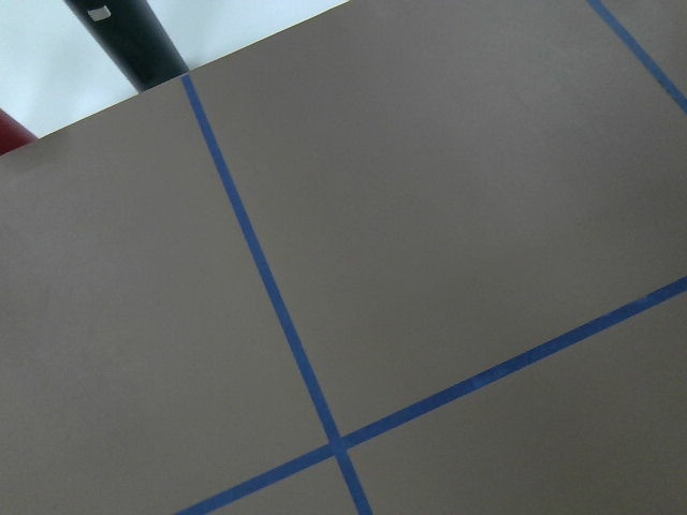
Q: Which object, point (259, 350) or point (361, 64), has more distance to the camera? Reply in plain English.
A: The farther one is point (361, 64).
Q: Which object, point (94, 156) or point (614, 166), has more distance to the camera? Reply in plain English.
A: The farther one is point (94, 156).
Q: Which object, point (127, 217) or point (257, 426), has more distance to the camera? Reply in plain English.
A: The farther one is point (127, 217).
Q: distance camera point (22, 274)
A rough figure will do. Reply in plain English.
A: Approximately 47 cm.
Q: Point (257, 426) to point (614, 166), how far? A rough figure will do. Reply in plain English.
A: About 37 cm.
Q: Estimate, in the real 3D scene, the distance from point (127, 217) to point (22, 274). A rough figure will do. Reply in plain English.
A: Estimated: 11 cm.
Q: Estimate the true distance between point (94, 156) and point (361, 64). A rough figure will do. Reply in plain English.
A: Straight line: 28 cm.
